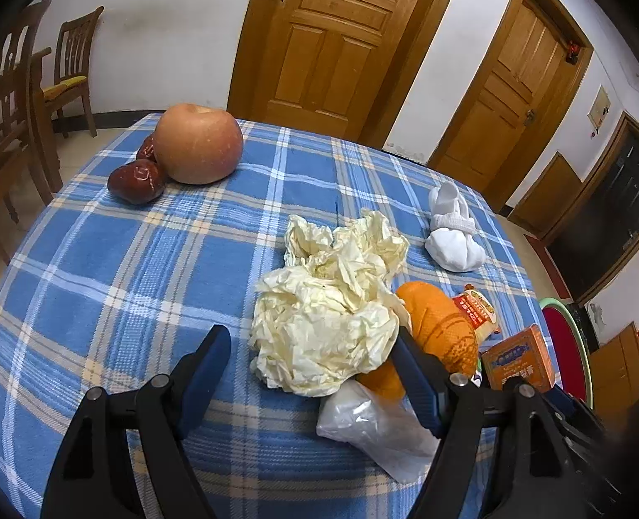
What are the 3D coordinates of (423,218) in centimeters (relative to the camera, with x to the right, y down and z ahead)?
(10.9, -4.4, 25.0)

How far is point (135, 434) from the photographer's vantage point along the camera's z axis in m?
0.074

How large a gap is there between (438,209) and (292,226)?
6.10 inches

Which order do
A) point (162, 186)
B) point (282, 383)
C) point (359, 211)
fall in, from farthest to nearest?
point (359, 211)
point (162, 186)
point (282, 383)

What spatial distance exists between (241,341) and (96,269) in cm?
10.7

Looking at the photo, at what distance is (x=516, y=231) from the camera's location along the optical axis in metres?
1.880

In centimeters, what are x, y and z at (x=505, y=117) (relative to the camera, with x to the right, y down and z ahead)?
(146.5, -111.7, 137.0)

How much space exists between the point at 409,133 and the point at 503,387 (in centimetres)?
160.2

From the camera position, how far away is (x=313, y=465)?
3.62 inches

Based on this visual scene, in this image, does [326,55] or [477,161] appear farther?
[477,161]

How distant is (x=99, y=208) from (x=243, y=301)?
0.475 ft

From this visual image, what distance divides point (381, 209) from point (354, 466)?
20.9cm

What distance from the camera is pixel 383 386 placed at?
109 millimetres

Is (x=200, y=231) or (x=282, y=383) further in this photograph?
(x=200, y=231)

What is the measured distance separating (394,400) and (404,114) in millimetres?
1579

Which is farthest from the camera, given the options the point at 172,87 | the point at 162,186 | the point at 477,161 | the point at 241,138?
the point at 477,161

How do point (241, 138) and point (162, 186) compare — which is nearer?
point (162, 186)

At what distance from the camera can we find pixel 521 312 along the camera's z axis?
209 mm

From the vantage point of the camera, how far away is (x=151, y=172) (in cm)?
14.7

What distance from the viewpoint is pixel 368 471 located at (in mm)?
95

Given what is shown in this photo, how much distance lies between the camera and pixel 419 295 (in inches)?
4.49

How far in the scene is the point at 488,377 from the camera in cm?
13.6

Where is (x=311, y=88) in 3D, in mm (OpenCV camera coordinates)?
(-42, -1076, 1348)
